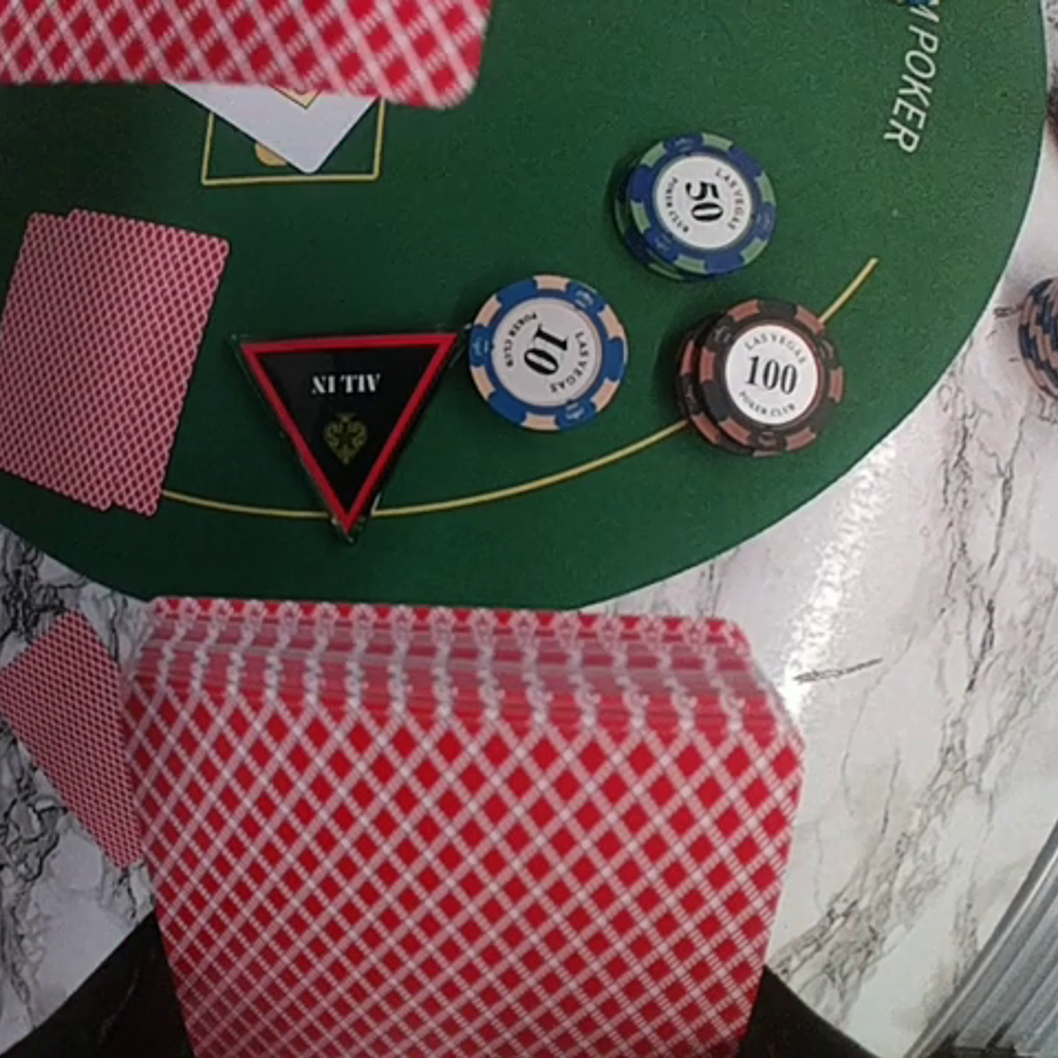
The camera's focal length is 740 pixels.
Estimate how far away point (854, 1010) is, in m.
0.216
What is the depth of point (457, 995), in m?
0.062
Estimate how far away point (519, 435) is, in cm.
20.1
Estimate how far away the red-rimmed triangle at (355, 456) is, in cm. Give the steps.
Actual size ≈ 5.2 cm
Endpoints: (350, 337), (358, 528)
Size in the image = √((358 - 350)² + (528 - 337)²) = 191 px
Depth = focal length × actual size / size in the image = 740 × 5.2 / 191 = 20.1 cm
